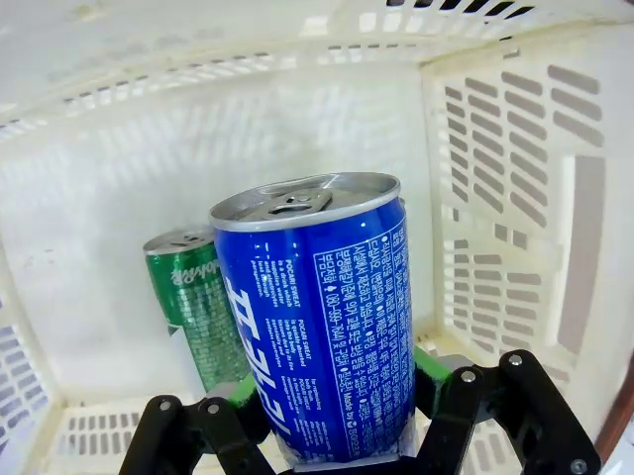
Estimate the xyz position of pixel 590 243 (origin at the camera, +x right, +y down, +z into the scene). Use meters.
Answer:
(0.129, 0.000, 0.134)

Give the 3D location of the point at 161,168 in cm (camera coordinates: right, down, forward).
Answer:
(-10.7, -5.2, 23.0)

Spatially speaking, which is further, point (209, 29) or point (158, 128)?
point (158, 128)

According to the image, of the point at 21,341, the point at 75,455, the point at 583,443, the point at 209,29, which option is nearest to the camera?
the point at 583,443

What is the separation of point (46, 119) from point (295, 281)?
21.5 cm

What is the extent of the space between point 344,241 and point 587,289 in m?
0.140

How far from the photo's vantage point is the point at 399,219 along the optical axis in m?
0.091

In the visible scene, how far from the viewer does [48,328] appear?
9.40 inches

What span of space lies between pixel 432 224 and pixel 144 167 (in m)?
0.222

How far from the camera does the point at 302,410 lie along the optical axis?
0.094m

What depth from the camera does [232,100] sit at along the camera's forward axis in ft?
0.742

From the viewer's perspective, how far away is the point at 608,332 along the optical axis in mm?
123

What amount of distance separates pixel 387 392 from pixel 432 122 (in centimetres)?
21.5

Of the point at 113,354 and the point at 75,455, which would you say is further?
the point at 113,354

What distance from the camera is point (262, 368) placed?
9.6cm

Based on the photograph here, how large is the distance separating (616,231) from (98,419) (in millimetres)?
374

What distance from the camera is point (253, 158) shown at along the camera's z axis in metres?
0.241

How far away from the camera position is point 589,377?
135mm

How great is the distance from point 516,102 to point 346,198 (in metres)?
0.140

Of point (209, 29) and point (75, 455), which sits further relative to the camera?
point (75, 455)

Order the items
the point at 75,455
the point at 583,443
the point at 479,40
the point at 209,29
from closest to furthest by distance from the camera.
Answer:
the point at 583,443 < the point at 209,29 < the point at 479,40 < the point at 75,455

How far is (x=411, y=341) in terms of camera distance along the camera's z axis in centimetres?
10.5

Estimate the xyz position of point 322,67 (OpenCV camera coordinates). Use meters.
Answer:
(0.004, -0.124, 0.232)
